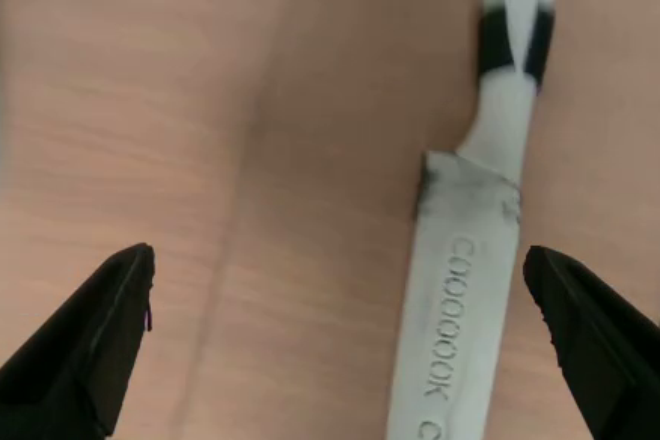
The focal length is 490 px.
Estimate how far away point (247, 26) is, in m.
0.257
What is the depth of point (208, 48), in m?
0.257
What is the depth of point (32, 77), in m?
0.261
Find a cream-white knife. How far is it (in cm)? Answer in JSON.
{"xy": [452, 362], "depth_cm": 22.7}
